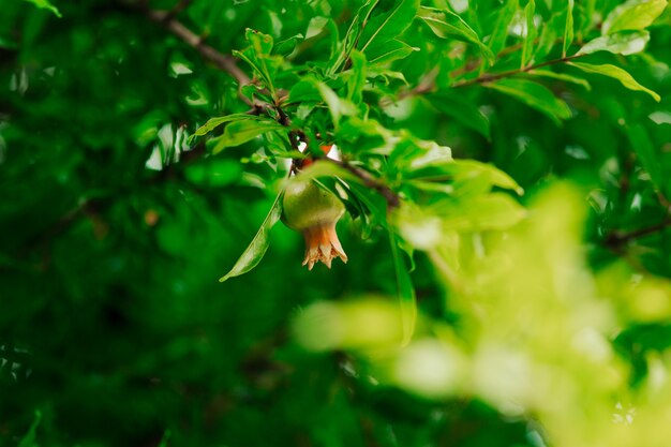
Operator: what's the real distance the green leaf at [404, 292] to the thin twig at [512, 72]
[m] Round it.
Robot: 0.16 m
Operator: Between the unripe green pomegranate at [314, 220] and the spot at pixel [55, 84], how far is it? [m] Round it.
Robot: 0.34 m
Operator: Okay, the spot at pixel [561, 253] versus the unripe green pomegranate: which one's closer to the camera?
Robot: the spot at pixel [561, 253]
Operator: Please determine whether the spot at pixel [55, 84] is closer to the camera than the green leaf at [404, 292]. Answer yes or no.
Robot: no
